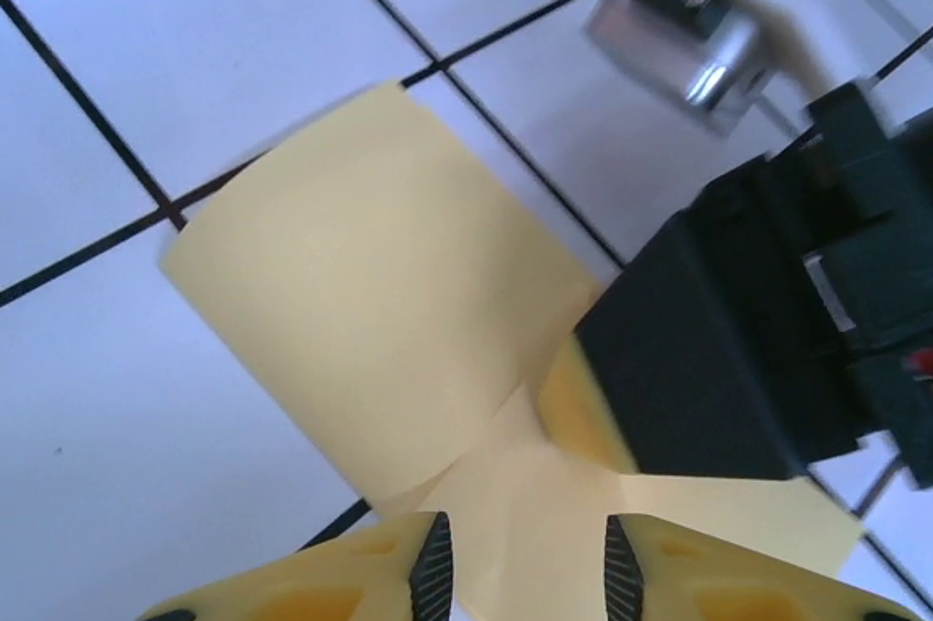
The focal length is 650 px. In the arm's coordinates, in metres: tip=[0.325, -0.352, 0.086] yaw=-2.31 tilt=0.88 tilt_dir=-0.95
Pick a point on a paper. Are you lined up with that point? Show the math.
Paper: pixel (376, 280)
Going straight down, the gripper lands at: (450, 560)
Gap right in the picture ~ -0.026 m
Gap up in the picture ~ 0.076 m
Picture right, in the arm's axes = (cos(yaw), sin(yaw)) = (cos(-2.31), sin(-2.31)) = (-0.674, -0.739)
Picture up, in the arm's axes = (-sin(yaw), cos(yaw)) = (0.739, -0.674)
Move = gap right * picture right + gap up * picture up = -0.026 * (-0.674, -0.739) + 0.076 * (0.739, -0.674) = (0.074, -0.032) m
Target = tip + move = (0.325, -0.352) + (0.074, -0.032) = (0.399, -0.384) m
Length of the move = sqrt(0.074**2 + (-0.032)**2) = 0.081 m
Lined up (within 0.02 m)? 0.081 >= 0.02, so no
